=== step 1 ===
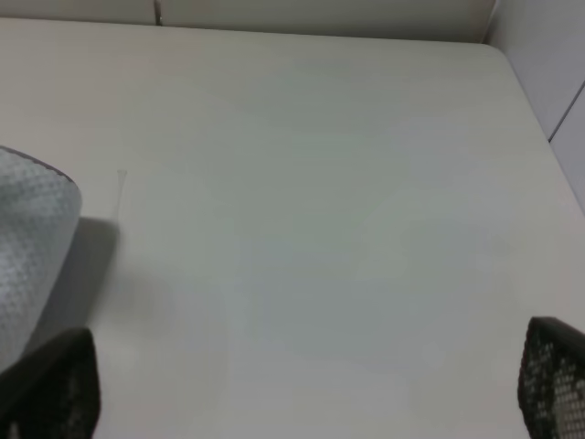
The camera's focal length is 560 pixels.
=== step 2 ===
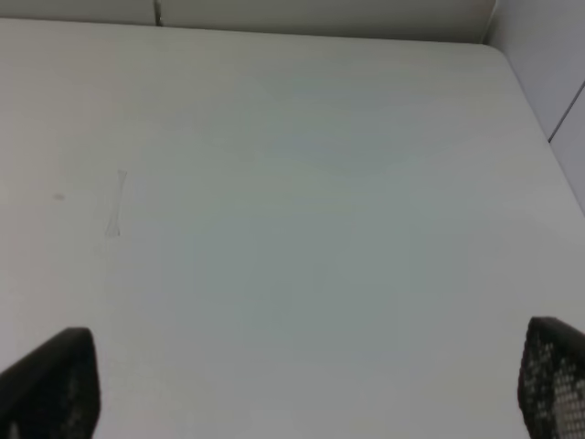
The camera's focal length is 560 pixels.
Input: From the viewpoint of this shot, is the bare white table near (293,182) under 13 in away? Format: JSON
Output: {"result": false}
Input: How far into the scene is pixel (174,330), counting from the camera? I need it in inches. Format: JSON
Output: {"result_in": 16.1}
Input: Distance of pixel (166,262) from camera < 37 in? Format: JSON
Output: {"result": true}
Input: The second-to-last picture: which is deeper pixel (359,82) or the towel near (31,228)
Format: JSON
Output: {"result": "pixel (359,82)"}
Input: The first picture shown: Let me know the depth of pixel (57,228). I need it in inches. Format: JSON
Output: {"result_in": 15.5}
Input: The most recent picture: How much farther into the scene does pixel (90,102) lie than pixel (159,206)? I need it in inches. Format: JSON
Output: {"result_in": 3.1}
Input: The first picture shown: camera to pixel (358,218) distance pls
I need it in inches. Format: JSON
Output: {"result_in": 19.7}
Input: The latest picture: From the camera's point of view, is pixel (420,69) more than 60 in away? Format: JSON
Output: {"result": false}
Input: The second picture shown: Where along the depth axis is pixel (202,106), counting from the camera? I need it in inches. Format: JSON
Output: {"result_in": 22.8}
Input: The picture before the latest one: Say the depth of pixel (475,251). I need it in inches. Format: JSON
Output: {"result_in": 19.2}
